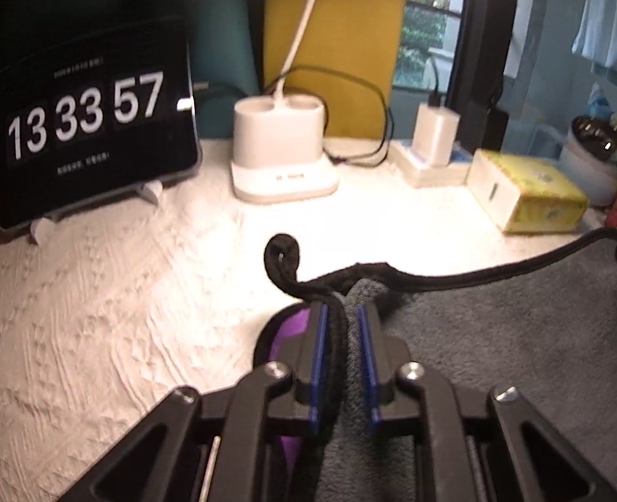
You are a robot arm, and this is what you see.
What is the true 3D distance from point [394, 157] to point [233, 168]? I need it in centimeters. 18.2
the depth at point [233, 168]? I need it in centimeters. 29.0
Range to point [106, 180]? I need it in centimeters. 23.9
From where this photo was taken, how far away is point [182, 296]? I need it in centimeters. 18.3
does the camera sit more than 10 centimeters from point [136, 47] Yes
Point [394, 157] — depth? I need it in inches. 13.0
